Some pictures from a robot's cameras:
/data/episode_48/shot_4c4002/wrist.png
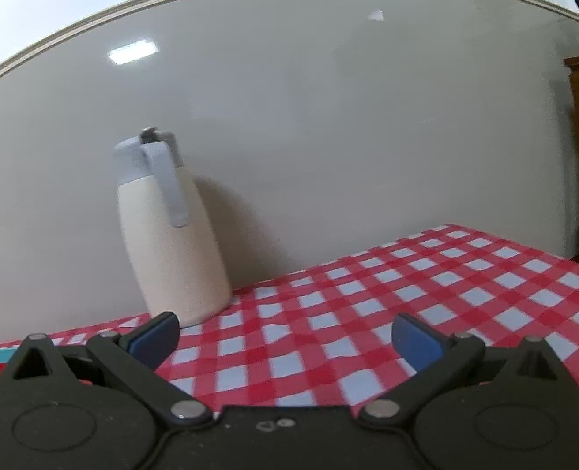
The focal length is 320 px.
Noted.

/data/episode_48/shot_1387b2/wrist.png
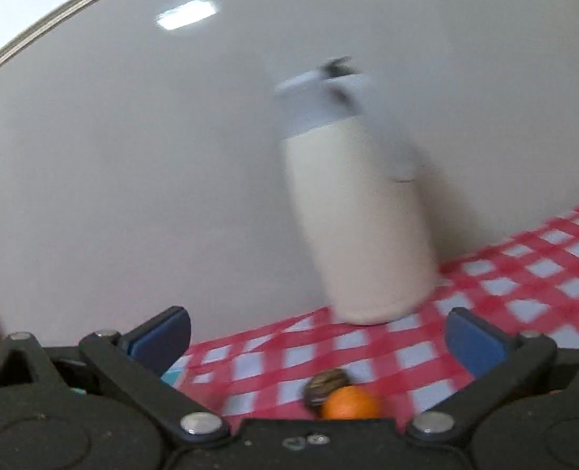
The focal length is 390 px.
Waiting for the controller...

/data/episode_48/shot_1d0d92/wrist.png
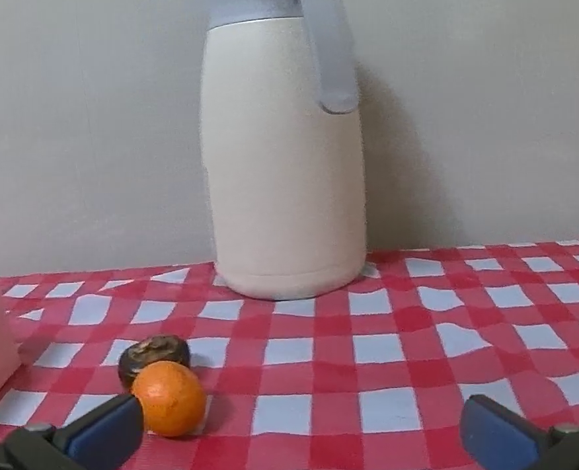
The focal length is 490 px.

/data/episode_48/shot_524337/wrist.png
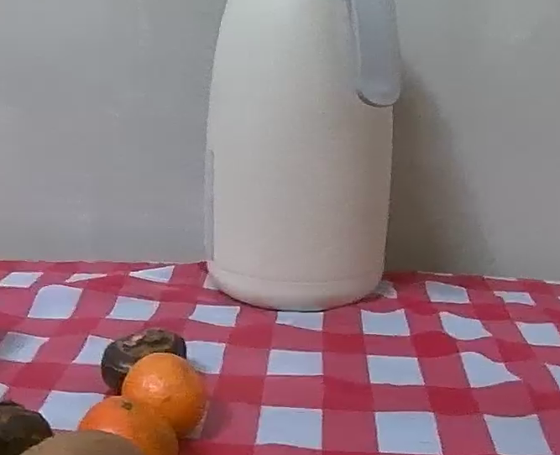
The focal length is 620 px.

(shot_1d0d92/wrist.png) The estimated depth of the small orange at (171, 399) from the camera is 22.1 cm.
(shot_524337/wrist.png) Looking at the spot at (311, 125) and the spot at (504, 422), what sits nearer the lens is the spot at (504, 422).
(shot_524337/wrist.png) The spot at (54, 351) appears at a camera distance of 34.9 cm.
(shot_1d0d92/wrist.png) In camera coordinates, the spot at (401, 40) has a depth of 44.6 cm.
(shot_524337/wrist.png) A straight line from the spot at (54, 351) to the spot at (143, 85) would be 26.1 cm long.
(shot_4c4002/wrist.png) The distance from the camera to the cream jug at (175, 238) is 40.2 cm.
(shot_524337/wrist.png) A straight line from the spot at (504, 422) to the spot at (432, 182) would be 27.9 cm long.
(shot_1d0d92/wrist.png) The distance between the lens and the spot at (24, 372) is 29.7 cm.
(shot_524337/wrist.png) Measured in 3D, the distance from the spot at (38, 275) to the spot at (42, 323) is 9.4 cm.
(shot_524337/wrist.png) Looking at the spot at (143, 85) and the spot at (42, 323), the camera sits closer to the spot at (42, 323).
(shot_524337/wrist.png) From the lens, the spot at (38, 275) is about 46.9 cm away.
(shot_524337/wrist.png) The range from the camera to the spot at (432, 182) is 53.0 cm.
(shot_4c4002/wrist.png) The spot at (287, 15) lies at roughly 49.5 cm from the camera.
